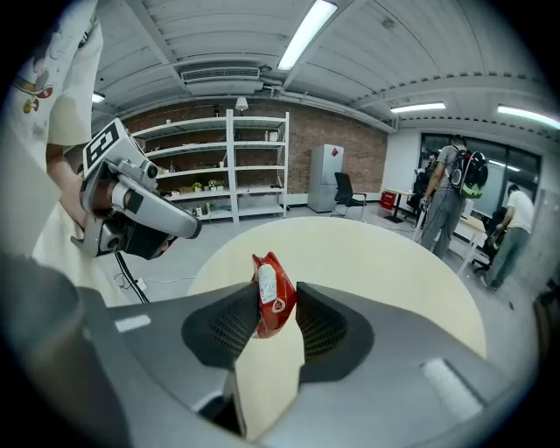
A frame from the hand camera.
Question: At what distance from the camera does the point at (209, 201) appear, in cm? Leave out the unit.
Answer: 267

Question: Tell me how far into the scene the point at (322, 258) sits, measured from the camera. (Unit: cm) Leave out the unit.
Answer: 45

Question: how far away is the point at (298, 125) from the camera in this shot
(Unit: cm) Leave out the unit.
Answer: 266

